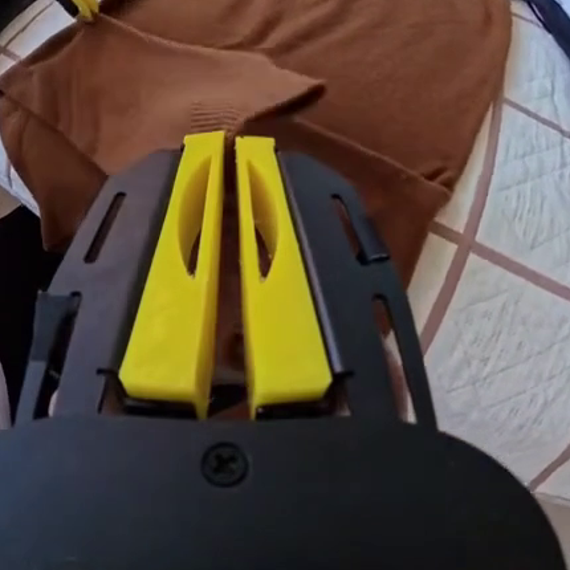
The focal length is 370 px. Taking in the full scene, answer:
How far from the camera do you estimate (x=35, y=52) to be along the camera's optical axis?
1.175ft

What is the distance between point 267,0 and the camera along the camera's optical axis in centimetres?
38.2

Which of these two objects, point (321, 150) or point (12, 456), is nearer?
point (12, 456)

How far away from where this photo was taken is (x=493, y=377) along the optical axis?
0.287 m

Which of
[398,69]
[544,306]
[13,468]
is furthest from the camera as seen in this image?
[398,69]

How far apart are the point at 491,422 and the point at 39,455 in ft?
1.092

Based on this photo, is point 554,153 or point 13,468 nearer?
point 13,468

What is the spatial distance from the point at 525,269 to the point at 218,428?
1.085ft

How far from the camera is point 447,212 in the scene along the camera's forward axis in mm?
315

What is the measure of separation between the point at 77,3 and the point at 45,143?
0.189m

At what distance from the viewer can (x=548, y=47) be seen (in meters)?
0.361

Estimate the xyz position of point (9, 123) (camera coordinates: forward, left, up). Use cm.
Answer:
(36.3, 35.9, 19.2)

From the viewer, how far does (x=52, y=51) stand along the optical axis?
1.177 feet

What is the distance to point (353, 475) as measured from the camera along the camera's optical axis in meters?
0.054

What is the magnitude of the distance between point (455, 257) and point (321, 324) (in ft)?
0.893

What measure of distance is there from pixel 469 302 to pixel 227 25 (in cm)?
40.6

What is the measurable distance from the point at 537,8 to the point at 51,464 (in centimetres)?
64.7

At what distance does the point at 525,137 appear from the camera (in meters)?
0.331

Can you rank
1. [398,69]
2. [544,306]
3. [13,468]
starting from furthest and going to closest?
1. [398,69]
2. [544,306]
3. [13,468]

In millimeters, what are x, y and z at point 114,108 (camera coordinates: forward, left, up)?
(338, 184, 185)

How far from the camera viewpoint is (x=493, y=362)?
0.288 m

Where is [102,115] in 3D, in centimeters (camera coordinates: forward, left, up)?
(33.9, 19.9, 17.7)

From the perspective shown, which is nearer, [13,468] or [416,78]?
[13,468]
